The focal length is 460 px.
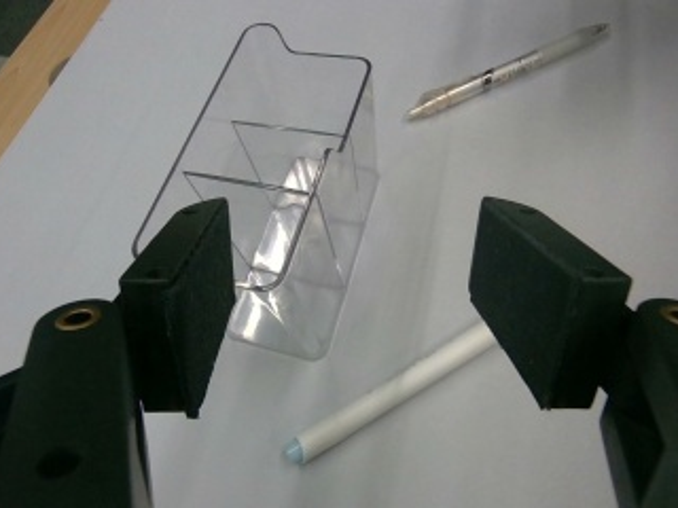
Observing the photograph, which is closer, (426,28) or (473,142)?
(473,142)

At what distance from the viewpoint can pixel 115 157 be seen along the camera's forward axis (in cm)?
33.0

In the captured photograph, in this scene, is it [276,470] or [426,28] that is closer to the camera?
[276,470]

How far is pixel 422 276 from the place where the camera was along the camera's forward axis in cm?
25.9

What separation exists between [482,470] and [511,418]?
28 mm

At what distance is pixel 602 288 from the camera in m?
0.074

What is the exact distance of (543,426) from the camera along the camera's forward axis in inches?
8.56

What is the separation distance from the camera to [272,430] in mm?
233

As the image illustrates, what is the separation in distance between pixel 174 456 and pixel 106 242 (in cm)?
14.7

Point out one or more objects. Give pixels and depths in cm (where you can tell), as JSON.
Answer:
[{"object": "white marker", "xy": [393, 394], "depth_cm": 22.3}, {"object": "organiser", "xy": [278, 212]}]

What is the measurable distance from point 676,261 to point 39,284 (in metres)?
0.374

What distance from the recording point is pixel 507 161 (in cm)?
28.3

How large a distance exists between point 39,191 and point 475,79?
0.316 m

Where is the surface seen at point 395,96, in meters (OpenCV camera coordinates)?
(0.038, -0.109, 0.319)

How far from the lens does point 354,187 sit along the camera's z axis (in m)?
0.233

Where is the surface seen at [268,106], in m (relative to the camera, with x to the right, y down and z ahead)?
(-0.038, -0.078, 0.241)

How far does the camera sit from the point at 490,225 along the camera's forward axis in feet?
0.334

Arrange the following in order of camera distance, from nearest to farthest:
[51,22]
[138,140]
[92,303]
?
[92,303] → [138,140] → [51,22]
